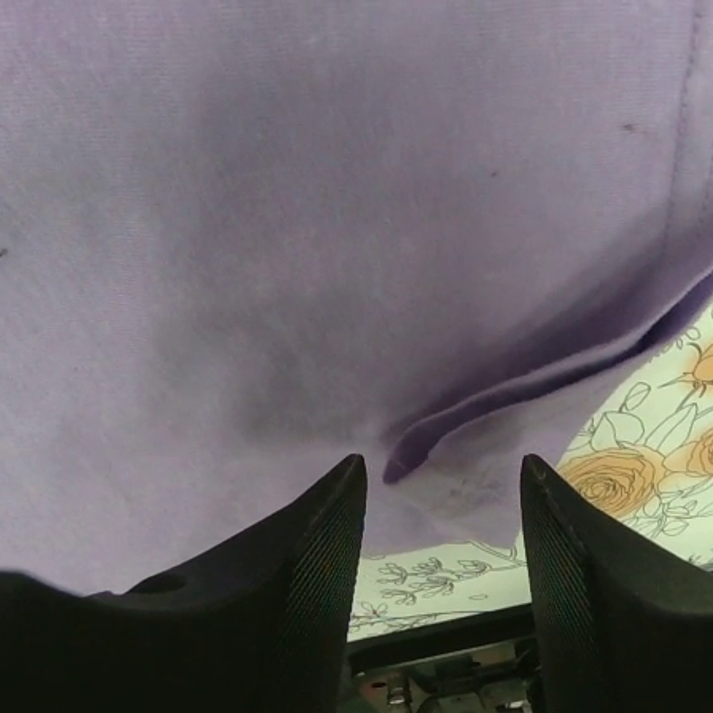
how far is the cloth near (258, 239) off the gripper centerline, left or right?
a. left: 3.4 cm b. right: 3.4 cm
a. left: 3.4 cm
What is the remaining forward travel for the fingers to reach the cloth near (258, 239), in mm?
16 mm
